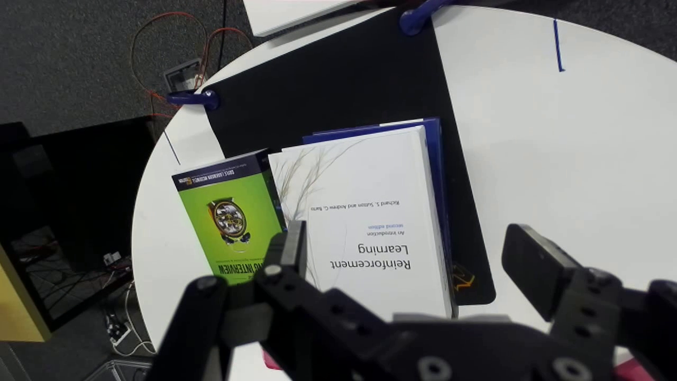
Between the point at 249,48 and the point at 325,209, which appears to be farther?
the point at 249,48

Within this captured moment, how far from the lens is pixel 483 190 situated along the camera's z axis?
0.488m

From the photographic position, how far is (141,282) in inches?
33.17

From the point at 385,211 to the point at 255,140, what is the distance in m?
0.279

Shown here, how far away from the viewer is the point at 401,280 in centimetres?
43.4

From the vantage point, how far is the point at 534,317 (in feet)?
1.720

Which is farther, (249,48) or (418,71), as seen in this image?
(249,48)

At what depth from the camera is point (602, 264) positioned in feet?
1.533

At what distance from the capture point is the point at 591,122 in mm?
418

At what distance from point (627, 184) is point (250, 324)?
0.490 m

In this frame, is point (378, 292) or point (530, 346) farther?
point (378, 292)

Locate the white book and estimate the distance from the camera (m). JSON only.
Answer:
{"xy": [365, 206], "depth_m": 0.419}

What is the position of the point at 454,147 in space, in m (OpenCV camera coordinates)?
(0.162, -0.057, 0.482)

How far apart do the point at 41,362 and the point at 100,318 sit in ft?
3.615

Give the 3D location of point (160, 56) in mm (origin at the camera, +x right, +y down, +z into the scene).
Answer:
(-710, -550, 1490)

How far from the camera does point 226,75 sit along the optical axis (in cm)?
56.7

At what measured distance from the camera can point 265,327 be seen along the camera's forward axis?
11.3cm

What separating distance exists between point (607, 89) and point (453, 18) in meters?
0.189
